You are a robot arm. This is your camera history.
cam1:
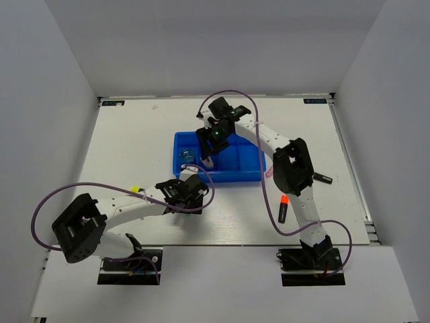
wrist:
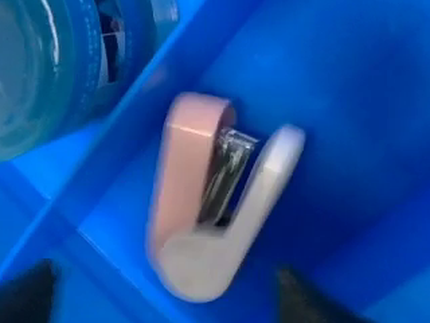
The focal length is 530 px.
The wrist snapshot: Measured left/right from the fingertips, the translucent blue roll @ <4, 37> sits 4 cm left.
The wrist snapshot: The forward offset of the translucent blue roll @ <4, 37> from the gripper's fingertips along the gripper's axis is 3 cm.
